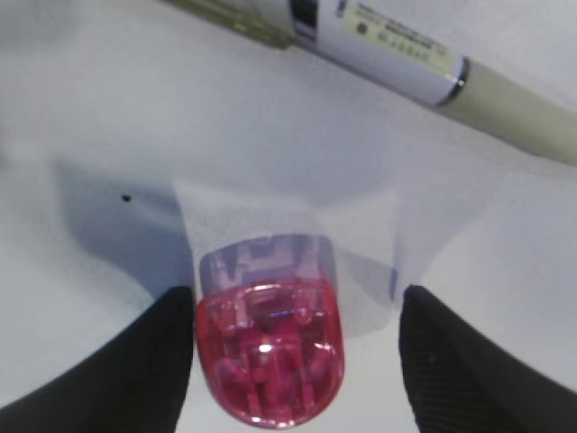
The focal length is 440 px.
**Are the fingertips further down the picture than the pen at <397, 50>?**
Yes.

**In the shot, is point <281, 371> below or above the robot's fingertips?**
In the shot, point <281, 371> is below the robot's fingertips.

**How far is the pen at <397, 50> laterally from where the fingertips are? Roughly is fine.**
That's 2 centimeters right.

